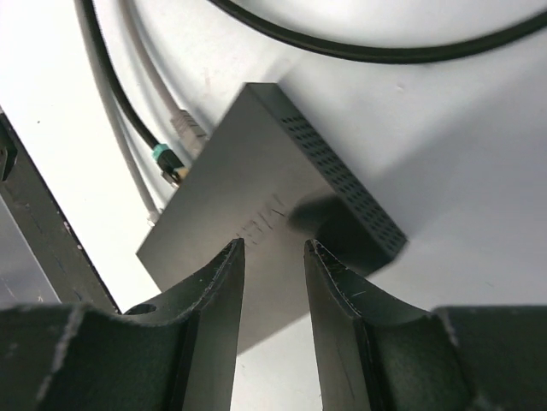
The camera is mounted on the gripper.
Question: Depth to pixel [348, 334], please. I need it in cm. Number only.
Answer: 6.1

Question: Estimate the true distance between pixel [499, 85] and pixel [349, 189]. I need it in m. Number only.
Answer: 0.066

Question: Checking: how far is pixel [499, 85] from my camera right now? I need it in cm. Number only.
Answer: 11.7

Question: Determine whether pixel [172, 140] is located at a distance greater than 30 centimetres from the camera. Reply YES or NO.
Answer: NO

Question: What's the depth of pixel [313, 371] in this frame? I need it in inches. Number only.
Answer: 8.3

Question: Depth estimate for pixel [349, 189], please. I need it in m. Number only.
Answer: 0.147

